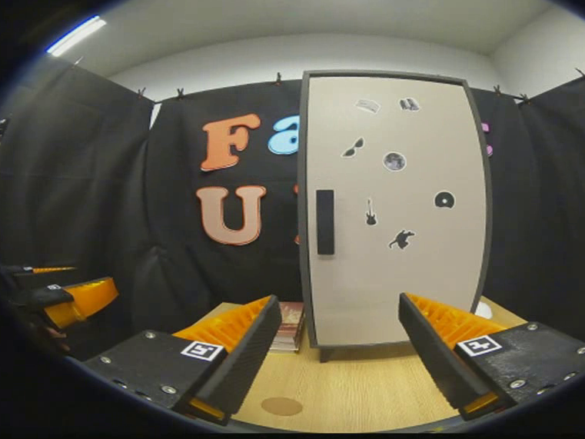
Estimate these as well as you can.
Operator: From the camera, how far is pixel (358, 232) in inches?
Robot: 18.3
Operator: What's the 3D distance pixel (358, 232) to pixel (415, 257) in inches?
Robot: 5.2
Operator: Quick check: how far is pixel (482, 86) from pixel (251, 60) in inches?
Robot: 80.2
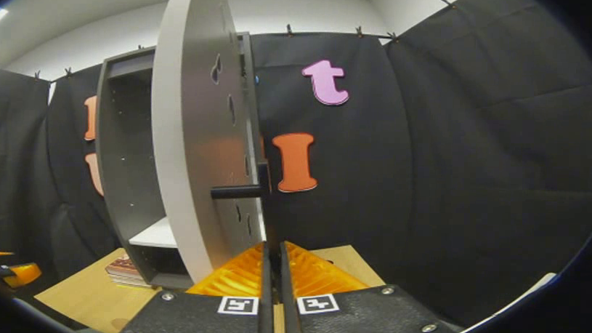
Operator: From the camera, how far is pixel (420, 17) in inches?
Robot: 49.4
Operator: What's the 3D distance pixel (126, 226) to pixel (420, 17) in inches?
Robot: 87.9
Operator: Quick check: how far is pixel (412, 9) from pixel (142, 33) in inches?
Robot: 91.2
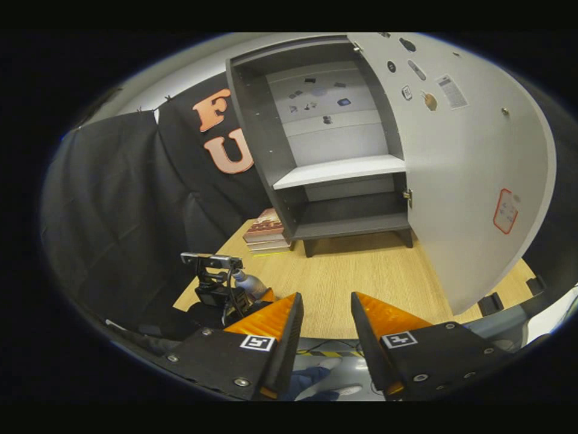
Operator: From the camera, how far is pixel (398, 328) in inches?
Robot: 2.9
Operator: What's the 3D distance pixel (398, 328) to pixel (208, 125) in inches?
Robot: 51.4
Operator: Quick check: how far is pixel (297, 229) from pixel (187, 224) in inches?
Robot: 36.1
